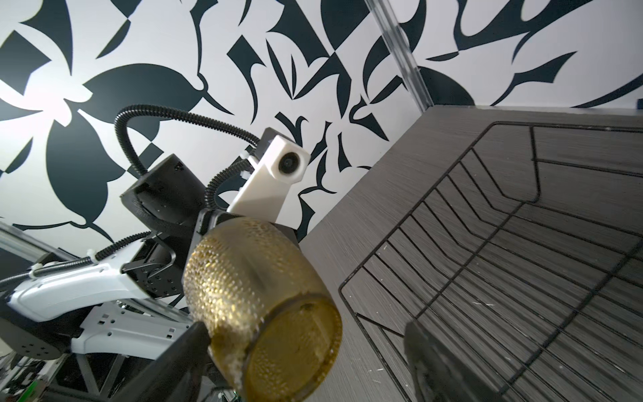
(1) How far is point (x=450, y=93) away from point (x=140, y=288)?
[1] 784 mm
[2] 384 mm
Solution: 1
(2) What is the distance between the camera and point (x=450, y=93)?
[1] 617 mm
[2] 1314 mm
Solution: 1
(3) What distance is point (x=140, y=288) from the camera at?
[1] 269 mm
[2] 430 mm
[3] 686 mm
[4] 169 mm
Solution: 1
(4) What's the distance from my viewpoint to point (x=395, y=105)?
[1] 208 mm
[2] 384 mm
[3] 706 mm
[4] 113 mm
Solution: 3
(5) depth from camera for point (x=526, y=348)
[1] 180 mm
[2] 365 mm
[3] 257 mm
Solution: 3
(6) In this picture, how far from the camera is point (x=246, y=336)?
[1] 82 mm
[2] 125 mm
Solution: 1
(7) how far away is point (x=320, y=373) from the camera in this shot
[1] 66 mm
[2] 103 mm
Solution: 2
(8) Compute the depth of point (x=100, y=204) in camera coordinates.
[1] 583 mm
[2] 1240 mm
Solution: 1
